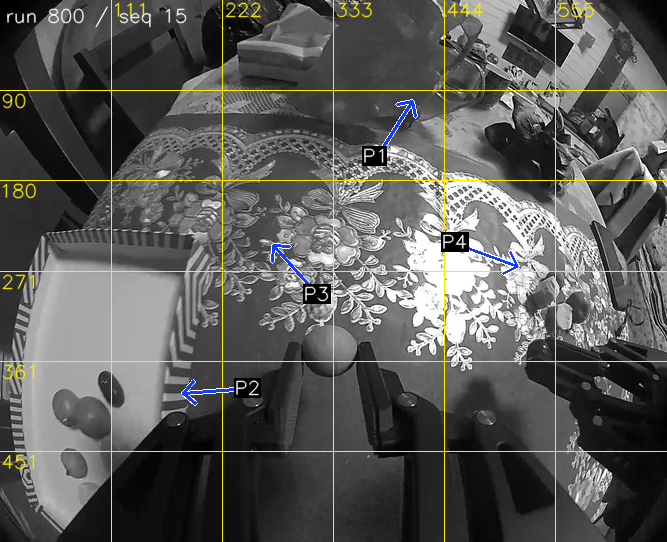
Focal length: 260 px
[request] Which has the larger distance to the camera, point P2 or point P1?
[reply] point P1
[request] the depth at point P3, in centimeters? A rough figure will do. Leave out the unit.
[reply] 20
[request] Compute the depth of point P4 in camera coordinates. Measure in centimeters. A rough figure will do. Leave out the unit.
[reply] 22
